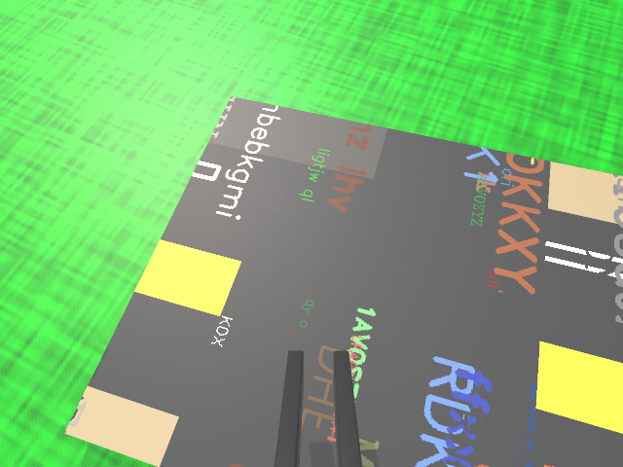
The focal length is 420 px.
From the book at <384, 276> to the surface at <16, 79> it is 22.3 centimeters.
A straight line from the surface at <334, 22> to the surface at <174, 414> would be 21.3 centimeters long.
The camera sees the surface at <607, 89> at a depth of 21.0 centimeters.
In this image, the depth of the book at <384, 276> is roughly 16.1 centimeters.
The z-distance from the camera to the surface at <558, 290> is 15.6 centimeters.
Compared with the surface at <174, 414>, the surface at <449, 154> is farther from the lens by 4.3 centimeters.
